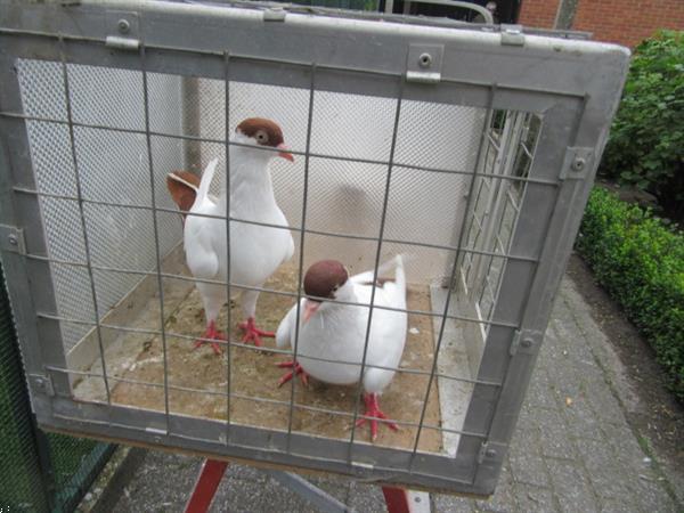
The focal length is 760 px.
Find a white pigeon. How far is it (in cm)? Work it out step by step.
Position in the image: (243, 236)
Edges: (218, 352), (252, 117)
Span in pixels = sqrt((252 - 218)^2 + (352 - 117)^2) = 237 px
Actual span ≈ 30.0 cm
Depth = focal length * actual span / span in pixels = 760 * 30.0 / 237 = 96.2 cm
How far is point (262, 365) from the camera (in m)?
0.986
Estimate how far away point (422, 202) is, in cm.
105.8
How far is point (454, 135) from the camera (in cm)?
99.0
